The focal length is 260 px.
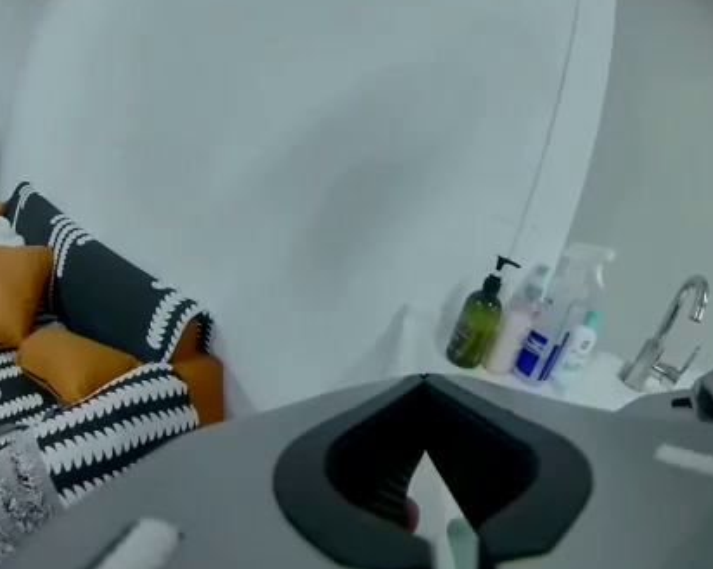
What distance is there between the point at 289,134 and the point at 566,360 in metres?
0.658

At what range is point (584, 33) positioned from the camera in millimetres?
241

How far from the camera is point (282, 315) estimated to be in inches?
21.46

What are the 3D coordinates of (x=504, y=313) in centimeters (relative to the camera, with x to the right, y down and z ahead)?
(22.4, 5.1, 35.8)

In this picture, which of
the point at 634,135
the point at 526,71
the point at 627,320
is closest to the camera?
the point at 526,71

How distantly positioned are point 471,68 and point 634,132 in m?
0.542

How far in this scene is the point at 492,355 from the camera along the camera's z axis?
14.75 inches

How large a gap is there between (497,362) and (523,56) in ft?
1.831

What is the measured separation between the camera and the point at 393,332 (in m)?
0.489

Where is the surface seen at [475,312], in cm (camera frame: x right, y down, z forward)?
(17.2, 4.5, 35.8)

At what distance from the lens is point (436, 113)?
0.375 m

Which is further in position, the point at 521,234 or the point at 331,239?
the point at 331,239

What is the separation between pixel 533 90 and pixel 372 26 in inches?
13.08

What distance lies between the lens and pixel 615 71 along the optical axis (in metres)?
0.336

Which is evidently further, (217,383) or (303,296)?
(217,383)

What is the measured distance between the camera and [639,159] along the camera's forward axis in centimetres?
38.5

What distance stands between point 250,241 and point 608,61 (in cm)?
82.0

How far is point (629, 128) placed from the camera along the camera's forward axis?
1.220ft

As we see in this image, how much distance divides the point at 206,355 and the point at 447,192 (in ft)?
2.098

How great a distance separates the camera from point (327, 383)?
55.8 cm

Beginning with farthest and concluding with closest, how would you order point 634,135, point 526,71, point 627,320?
point 627,320 > point 634,135 > point 526,71

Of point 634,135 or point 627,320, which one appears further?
point 627,320

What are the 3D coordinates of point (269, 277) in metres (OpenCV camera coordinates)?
(-0.175, -0.012, 0.532)
